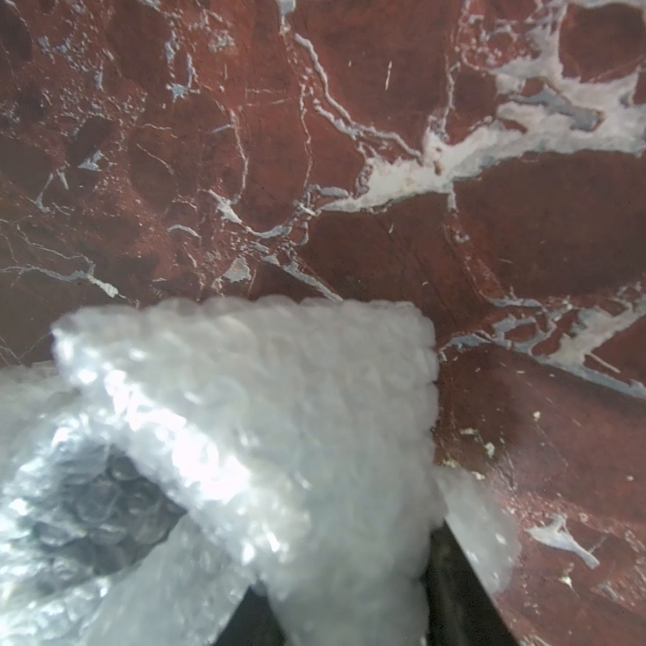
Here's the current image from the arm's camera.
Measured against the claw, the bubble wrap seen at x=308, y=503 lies left.
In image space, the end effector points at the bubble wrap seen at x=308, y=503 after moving up.
